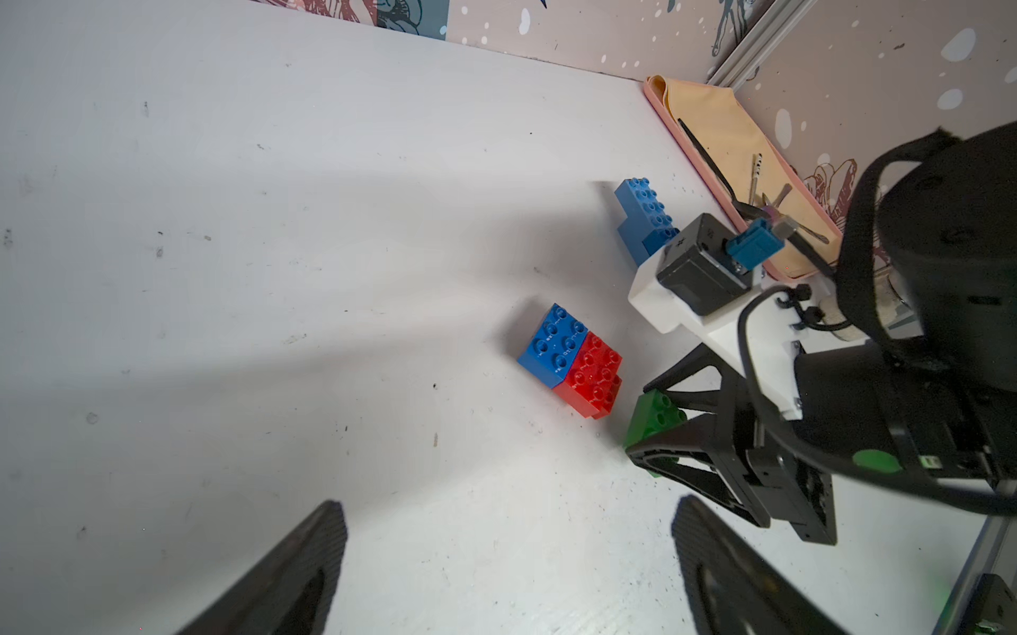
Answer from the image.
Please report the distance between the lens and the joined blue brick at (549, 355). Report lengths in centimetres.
25.0

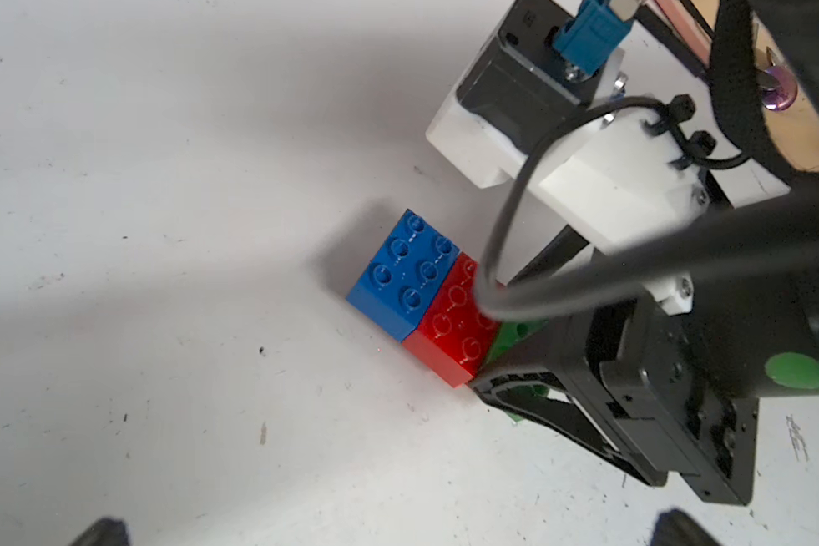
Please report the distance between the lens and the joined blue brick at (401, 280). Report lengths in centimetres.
26.8

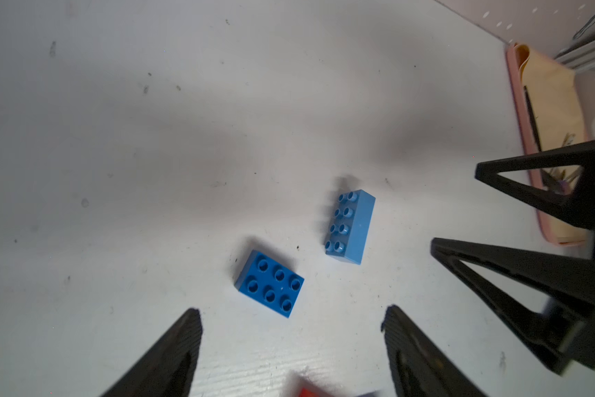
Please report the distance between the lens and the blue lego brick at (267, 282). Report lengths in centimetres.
18.6

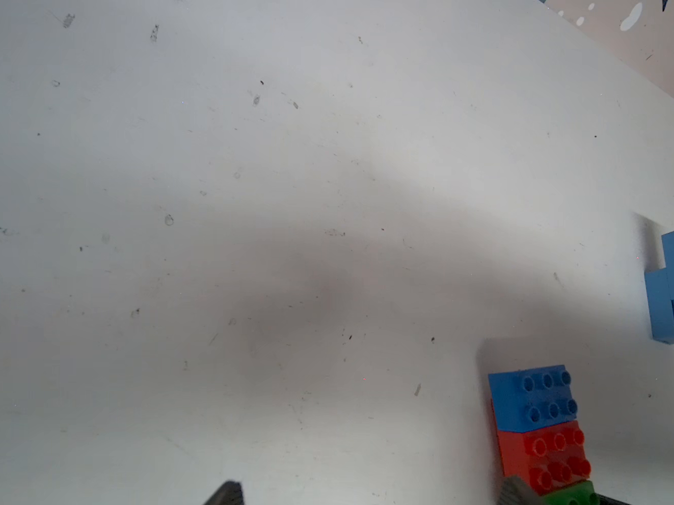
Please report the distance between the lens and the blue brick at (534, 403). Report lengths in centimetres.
20.8

